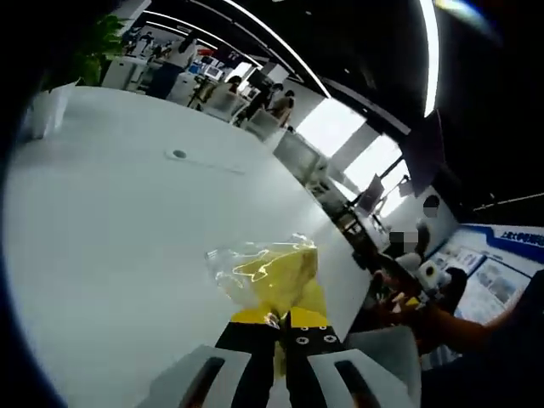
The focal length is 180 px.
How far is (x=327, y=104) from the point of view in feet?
13.382

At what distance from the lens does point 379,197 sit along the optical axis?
3.409 feet

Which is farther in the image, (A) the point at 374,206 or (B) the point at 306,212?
(A) the point at 374,206

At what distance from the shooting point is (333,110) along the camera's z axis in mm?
4033

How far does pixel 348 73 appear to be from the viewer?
254.2cm

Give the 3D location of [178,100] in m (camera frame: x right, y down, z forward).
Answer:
(-1.598, -1.853, 1.991)

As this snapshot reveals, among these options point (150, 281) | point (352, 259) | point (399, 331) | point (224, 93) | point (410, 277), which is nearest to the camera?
point (150, 281)

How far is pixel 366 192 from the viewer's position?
2.919 feet

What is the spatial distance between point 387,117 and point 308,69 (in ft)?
6.867

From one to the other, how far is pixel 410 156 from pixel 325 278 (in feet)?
2.386

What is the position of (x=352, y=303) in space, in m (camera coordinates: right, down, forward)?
(0.211, 0.245, 0.464)

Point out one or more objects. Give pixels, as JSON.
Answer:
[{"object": "white table", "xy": [110, 229]}, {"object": "clear plastic bag", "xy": [272, 274]}]

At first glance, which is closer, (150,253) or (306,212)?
(150,253)

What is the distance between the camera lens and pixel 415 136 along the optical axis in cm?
57.8

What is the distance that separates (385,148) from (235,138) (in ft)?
13.220

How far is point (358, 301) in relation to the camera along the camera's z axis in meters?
0.496

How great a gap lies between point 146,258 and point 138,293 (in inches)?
2.09

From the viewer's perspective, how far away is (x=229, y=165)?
540mm
